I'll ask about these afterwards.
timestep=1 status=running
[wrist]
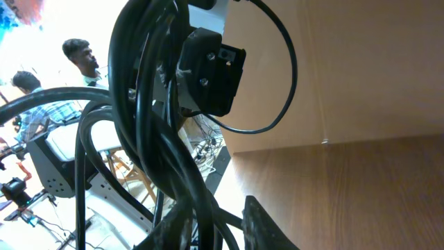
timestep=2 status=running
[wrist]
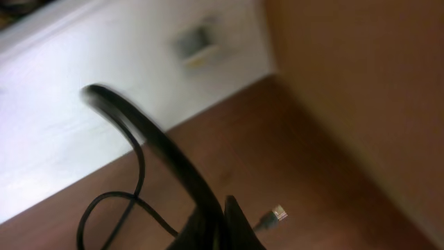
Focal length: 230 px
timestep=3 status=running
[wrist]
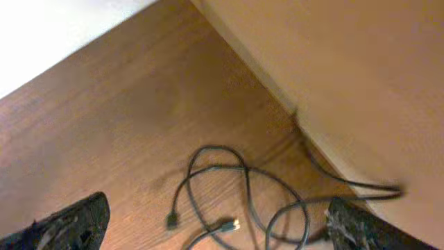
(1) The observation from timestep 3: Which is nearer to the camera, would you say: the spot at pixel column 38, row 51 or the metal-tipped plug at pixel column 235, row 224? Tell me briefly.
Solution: I'd say the metal-tipped plug at pixel column 235, row 224.
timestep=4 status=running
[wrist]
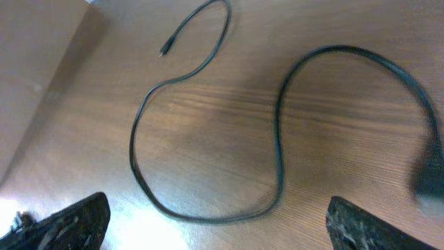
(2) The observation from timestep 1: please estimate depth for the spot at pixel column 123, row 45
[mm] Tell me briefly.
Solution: I'd say 92 mm.
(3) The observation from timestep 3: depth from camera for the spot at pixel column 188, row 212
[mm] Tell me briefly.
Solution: It's 350 mm away.
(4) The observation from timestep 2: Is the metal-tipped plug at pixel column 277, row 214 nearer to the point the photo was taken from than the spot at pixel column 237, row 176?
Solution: yes
